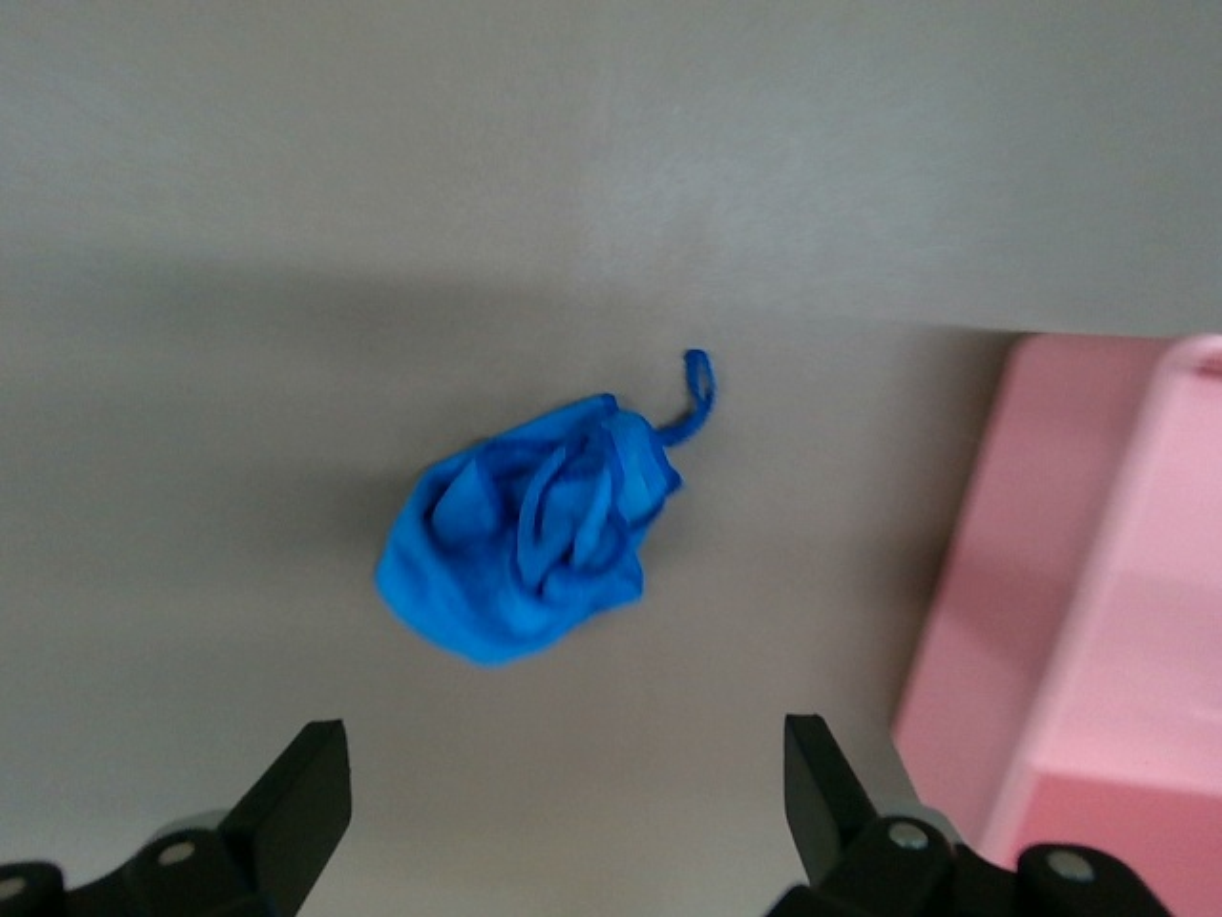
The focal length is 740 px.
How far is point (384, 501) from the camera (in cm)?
33.0
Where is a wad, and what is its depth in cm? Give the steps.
Position in the image: (526, 535)
Endpoints: (389, 606), (673, 465)
Apparent span = sqrt((673 - 389)**2 + (606 - 465)**2) = 317 px
Real span ~ 13.1 cm
Distance from the camera = focal length * real span / apparent span = 740 * 13.1 / 317 = 30.6 cm
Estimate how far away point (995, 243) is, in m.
0.31
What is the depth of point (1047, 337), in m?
0.31
